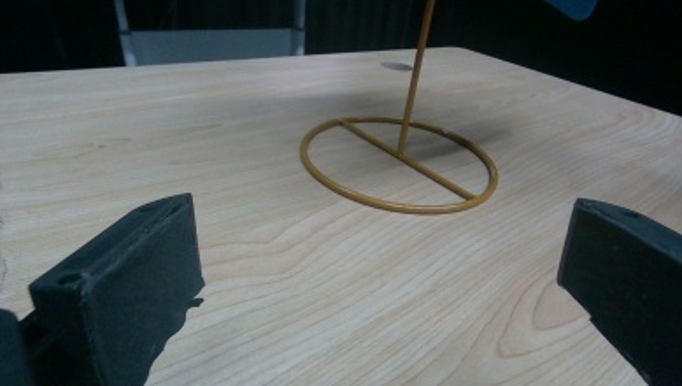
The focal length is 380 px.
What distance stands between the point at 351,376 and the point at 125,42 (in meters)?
1.670

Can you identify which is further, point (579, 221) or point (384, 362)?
point (384, 362)

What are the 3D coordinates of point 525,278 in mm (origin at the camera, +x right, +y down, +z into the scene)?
(102, 47, 209)

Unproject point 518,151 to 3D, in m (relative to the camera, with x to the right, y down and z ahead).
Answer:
(0.166, -0.039, 0.356)

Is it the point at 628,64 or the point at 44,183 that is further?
the point at 628,64

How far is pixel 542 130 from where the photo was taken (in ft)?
1.351

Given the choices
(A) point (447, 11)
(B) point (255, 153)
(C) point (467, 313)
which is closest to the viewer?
(C) point (467, 313)

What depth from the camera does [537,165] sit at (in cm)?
33.3

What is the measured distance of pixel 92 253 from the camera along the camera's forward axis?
0.204 ft

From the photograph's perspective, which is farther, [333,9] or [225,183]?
[333,9]

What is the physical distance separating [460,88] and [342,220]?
357 mm

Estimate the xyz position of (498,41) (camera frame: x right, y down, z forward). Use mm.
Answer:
(660, -634, 1589)

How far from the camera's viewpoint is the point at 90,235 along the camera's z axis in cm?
20.2

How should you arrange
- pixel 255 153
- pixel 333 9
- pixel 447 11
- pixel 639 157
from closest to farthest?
pixel 255 153
pixel 639 157
pixel 447 11
pixel 333 9

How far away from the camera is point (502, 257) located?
223mm

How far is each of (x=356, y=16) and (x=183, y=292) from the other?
8.902 ft

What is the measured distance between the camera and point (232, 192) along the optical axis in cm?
25.1

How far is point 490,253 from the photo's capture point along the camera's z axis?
0.224 m

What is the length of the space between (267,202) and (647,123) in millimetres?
497

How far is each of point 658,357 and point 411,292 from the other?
0.424 feet

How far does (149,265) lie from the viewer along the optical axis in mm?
70

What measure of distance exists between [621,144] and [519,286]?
30.0 cm

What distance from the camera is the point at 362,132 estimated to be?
1.137ft
